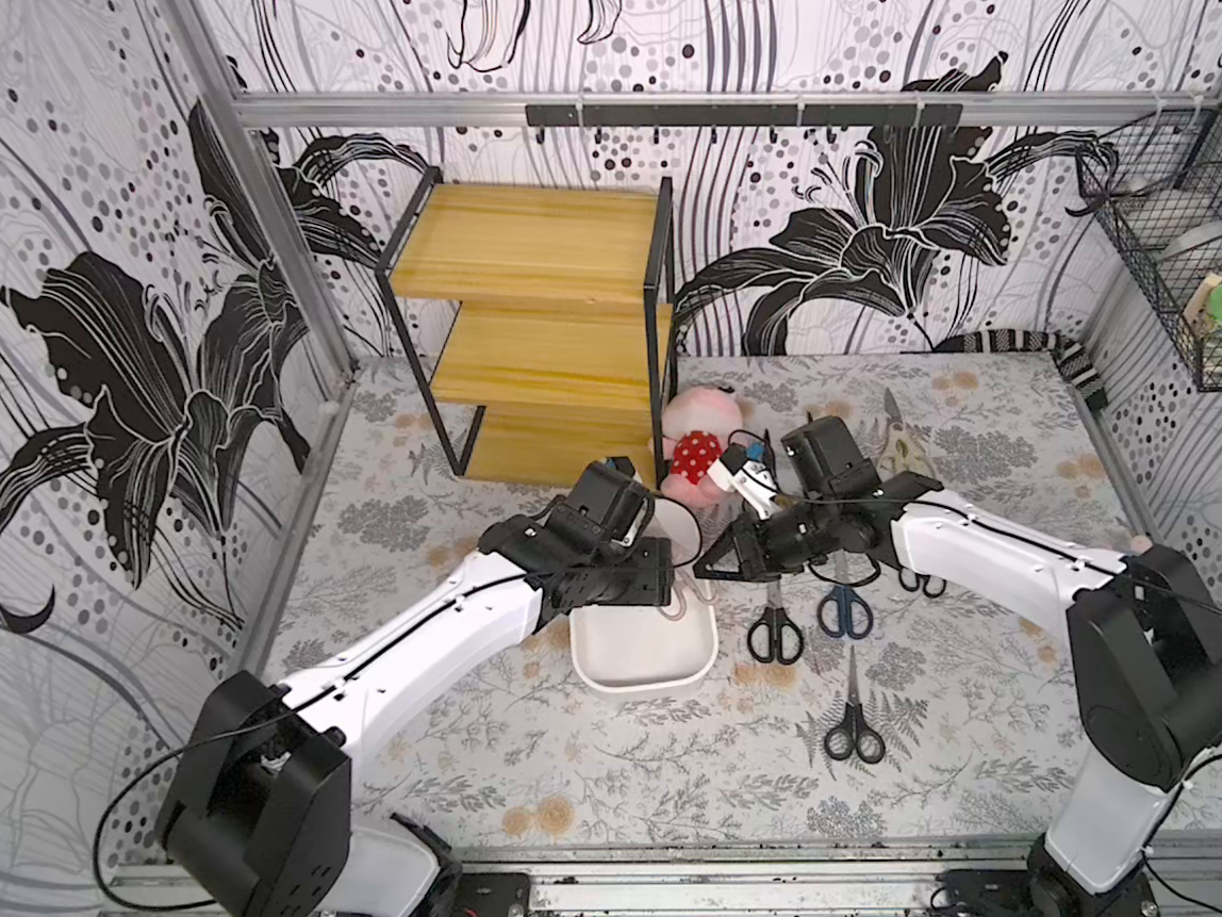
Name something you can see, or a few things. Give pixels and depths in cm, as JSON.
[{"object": "medium black handled scissors", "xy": [853, 735], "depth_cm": 85.8}, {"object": "black hook rail", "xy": [538, 114], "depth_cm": 92.1}, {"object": "aluminium base rail", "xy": [678, 906], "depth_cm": 76.7}]
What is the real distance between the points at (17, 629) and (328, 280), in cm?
62.7
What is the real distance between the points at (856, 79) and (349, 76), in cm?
60.4
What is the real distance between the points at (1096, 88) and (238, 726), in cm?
108.2
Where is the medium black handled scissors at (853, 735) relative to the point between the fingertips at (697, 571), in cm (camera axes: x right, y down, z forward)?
17.2, 18.2, 0.6
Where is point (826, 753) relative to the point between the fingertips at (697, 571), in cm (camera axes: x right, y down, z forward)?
14.1, 19.9, -0.1
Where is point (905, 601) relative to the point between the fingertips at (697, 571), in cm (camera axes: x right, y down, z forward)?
26.2, 5.8, 11.6
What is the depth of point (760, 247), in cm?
112.5
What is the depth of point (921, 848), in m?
0.810
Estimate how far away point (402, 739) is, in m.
0.870
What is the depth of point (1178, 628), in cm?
52.0
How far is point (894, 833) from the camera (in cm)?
80.5
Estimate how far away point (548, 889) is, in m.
0.776
